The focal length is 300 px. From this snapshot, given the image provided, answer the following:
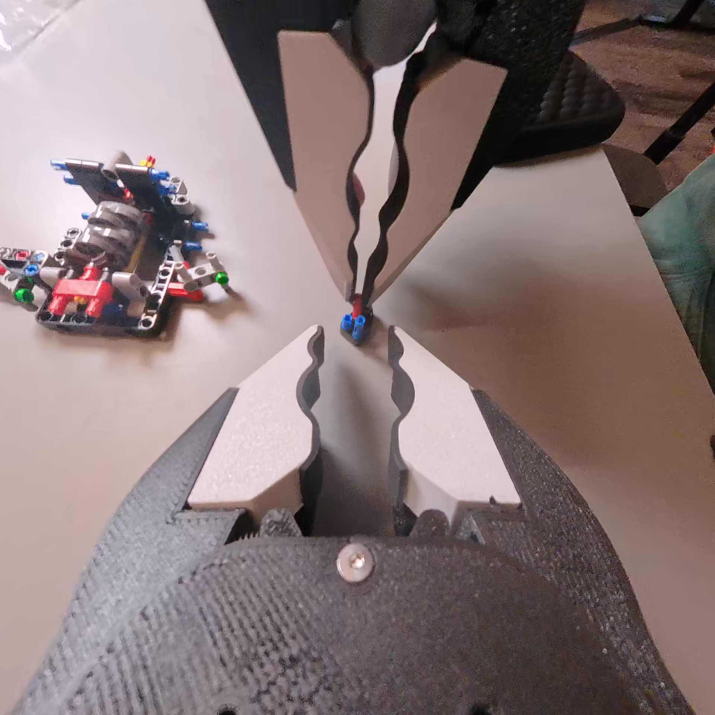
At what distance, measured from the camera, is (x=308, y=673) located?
39 millimetres

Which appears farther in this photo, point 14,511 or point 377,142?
point 377,142

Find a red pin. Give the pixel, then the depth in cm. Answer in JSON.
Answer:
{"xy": [358, 304], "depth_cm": 16.0}

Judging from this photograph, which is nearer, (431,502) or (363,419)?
(431,502)

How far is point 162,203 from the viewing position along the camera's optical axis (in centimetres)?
16.8

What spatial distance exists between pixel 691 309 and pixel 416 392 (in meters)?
0.227

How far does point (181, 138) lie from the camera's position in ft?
0.725

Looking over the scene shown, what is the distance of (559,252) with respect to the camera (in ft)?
0.689

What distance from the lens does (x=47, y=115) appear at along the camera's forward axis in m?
0.217

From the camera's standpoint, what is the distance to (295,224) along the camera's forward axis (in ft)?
0.655

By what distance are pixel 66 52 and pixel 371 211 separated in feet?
0.960

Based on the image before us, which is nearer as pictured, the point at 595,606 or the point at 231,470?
the point at 595,606

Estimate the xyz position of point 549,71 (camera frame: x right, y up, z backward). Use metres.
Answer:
(0.054, 0.080, -0.084)

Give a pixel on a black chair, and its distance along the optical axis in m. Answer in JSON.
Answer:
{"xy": [572, 97], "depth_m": 0.251}

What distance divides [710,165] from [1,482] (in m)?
0.458

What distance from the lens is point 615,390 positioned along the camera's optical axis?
173 millimetres

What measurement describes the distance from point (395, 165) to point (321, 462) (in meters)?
0.145

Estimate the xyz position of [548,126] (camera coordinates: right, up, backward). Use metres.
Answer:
(0.149, 0.179, -0.233)

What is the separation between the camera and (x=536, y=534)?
0.058 m
